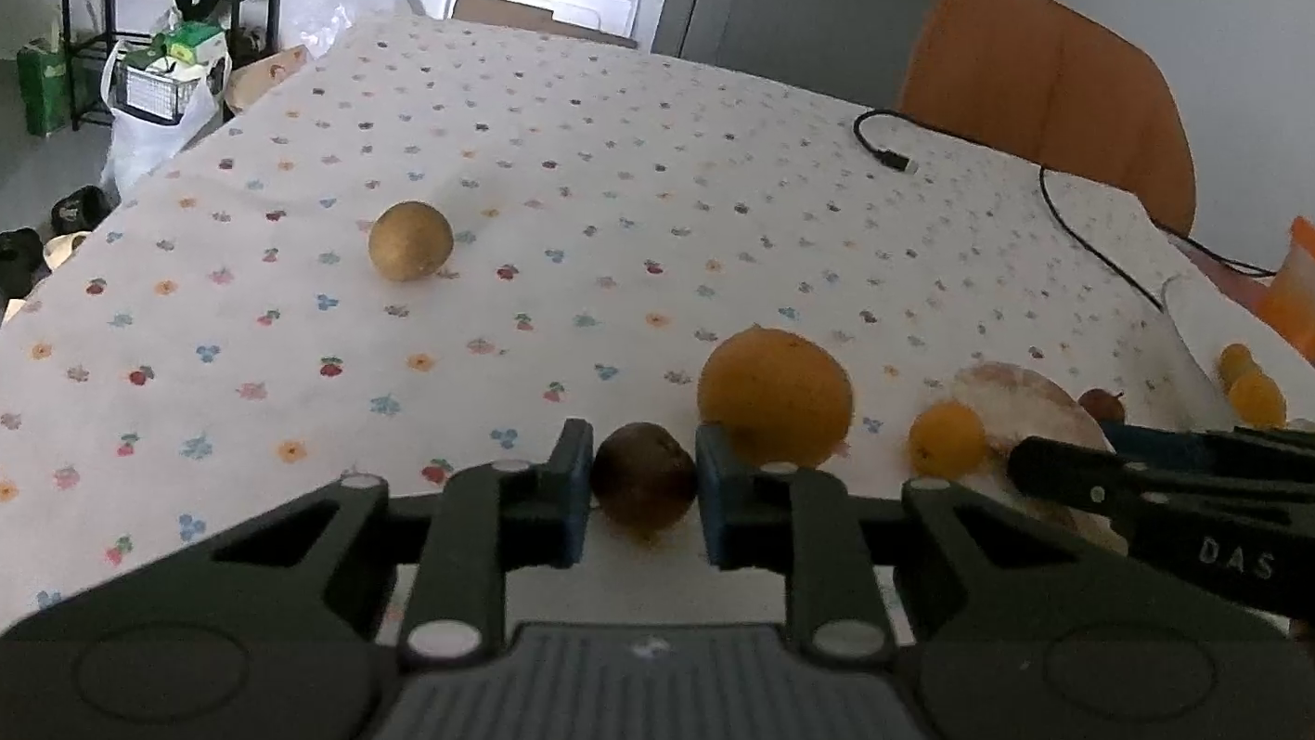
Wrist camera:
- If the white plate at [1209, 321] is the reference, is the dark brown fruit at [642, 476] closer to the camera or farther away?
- closer
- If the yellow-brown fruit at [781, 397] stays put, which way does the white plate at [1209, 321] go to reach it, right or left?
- left
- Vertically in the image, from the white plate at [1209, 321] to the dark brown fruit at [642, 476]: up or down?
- down
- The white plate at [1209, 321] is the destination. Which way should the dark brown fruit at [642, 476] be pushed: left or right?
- right
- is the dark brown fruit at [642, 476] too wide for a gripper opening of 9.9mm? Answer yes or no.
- yes
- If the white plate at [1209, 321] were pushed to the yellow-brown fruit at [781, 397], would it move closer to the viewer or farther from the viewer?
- closer
